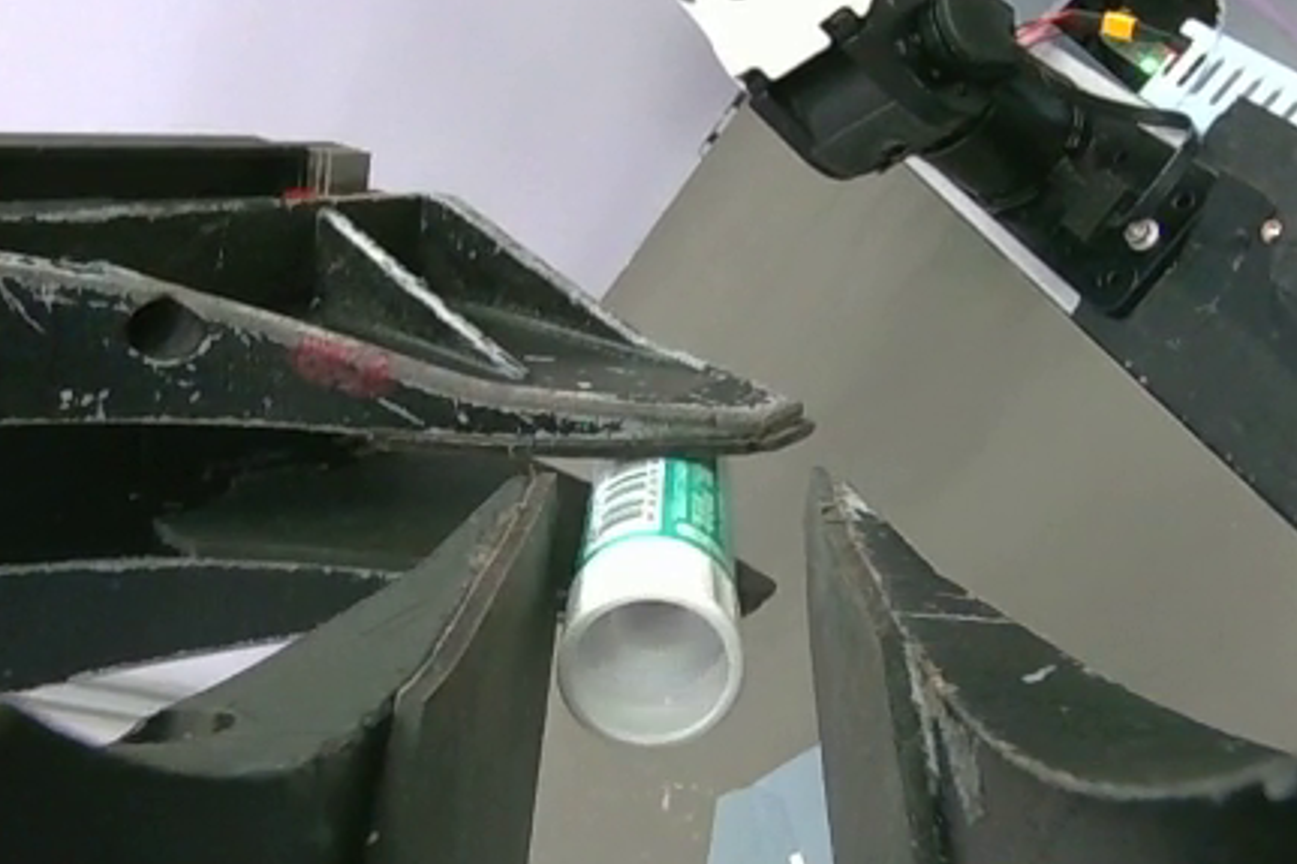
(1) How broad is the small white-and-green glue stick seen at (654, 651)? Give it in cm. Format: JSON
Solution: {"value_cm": 1.8}
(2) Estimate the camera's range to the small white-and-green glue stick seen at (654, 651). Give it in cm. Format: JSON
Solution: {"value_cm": 12.6}
